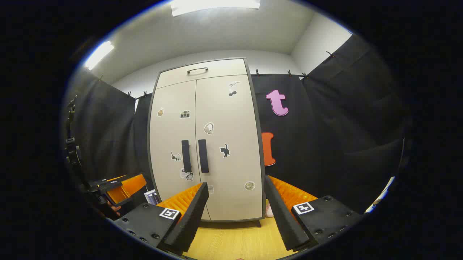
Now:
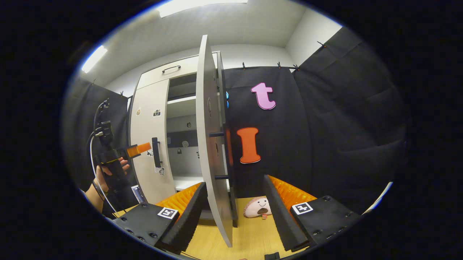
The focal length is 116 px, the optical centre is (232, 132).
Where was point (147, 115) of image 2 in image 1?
[171, 116]
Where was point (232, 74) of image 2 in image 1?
hidden
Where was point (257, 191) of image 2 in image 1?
hidden
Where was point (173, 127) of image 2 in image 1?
hidden
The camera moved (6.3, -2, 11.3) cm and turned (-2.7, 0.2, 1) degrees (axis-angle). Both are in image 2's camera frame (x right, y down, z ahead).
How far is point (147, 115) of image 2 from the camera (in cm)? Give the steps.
In image 1: (171, 116)
Lens distortion: too large to triangulate
Depth ≈ 35.5 cm
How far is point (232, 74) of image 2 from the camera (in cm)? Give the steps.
In image 1: hidden, so can't triangulate
Depth ≈ 69.3 cm
